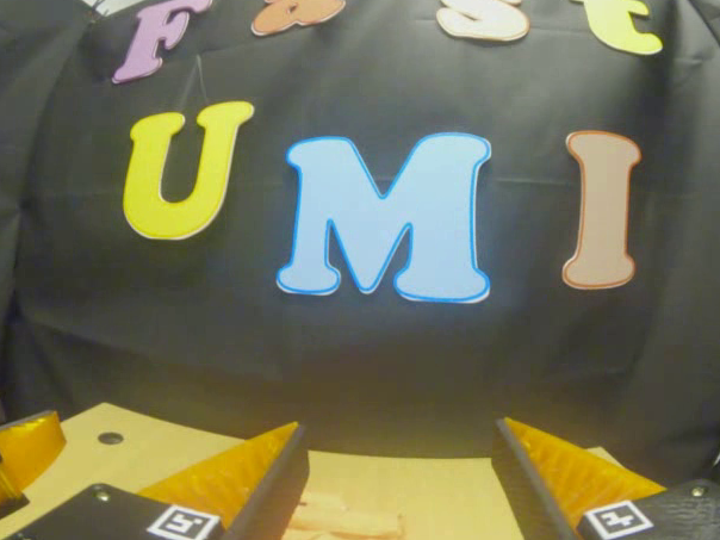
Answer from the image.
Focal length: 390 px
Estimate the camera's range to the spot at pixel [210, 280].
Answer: 66.2 cm or so.
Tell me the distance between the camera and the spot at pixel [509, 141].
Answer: It's 56.6 cm away.
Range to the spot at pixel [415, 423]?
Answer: About 63.9 cm from the camera.
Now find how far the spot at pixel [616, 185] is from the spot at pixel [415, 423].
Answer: Best guess: 60.5 cm.
